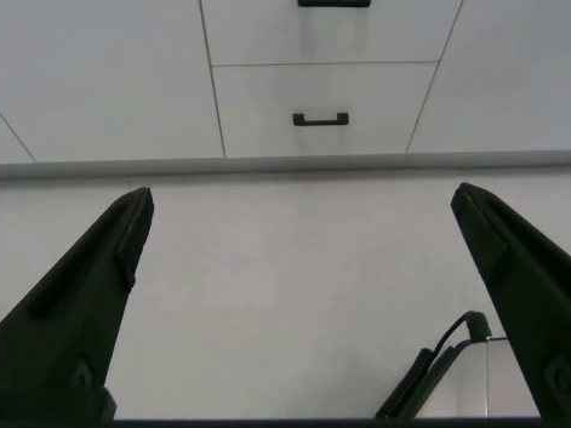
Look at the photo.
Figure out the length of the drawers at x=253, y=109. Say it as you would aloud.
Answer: thirty-four centimetres
